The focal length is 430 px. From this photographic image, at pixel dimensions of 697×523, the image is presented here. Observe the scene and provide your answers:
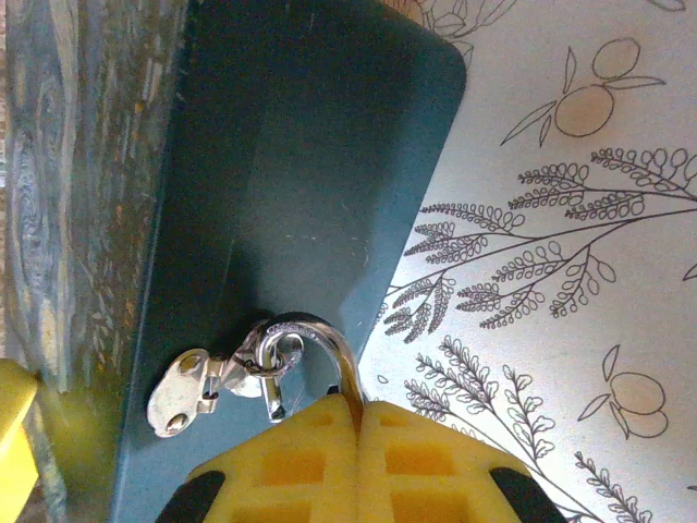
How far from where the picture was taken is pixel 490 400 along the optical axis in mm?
110

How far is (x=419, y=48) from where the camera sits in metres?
0.092

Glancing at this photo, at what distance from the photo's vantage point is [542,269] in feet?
0.324

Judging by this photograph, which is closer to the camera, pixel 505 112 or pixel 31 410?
pixel 505 112

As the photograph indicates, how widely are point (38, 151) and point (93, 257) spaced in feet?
0.173

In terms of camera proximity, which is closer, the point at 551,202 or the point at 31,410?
the point at 551,202

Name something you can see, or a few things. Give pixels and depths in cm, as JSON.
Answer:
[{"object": "hasp", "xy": [185, 398], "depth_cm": 8.9}, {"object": "padlock", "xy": [327, 340], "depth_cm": 9.1}]

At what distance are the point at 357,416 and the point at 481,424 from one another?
4.6 cm

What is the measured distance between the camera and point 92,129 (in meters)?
0.087

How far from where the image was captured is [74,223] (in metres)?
0.098

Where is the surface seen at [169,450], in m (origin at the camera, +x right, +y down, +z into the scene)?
(-0.041, 0.043, 0.096)

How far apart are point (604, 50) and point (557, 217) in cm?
3.6

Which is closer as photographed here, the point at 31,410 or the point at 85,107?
the point at 85,107

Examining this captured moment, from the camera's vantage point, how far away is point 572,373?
0.096m

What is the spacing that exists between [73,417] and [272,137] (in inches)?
3.62

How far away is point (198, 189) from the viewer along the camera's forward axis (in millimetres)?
70

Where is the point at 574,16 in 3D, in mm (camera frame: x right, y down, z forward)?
(48, -53, 91)

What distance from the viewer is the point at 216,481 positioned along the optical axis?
6.2cm
